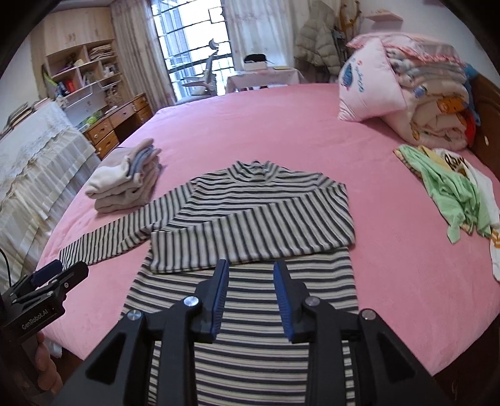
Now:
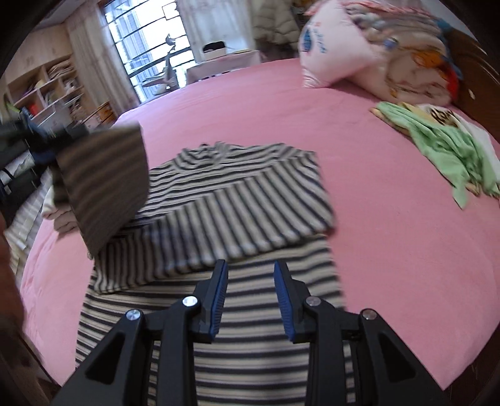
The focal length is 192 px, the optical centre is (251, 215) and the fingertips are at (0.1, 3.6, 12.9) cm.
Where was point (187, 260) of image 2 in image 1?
[246, 253]
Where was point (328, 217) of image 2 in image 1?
[352, 236]
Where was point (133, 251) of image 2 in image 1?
[195, 241]
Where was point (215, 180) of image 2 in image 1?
[267, 194]
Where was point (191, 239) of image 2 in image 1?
[249, 238]
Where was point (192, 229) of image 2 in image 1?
[251, 231]
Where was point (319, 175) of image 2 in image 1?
[347, 204]
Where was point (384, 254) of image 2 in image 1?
[387, 269]
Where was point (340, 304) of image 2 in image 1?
[354, 305]
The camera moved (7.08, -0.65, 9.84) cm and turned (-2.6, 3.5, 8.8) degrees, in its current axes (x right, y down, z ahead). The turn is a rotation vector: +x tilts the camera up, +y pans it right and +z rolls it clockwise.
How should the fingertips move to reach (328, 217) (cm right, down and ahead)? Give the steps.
Match in image 1: (352, 236)
Lens distortion: too large to triangulate
Depth ≈ 24.3 cm
Right of the camera ≈ 10.4 cm
Down from the camera ≈ 0.3 cm
From the fingertips = (right, down, depth) − fingertips = (10.4, 0.3, 24.3) − (0.1, 3.6, 12.9) = (10.3, -3.3, 11.4) cm
Between the fingers? no
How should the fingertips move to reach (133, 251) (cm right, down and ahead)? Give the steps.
Match in image 1: (195, 241)
Lens distortion: too large to triangulate
Depth ≈ 28.2 cm
Right of the camera ≈ -20.1 cm
Down from the camera ≈ 6.3 cm
From the fingertips = (right, down, depth) − fingertips = (-20.1, 6.3, 28.2) − (0.1, 3.6, 12.9) = (-20.2, 2.7, 15.3) cm
Between the fingers? no
